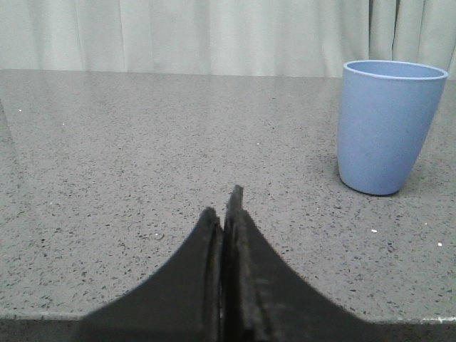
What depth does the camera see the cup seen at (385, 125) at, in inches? Around 10.7 in.
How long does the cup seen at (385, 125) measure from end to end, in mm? around 122 mm
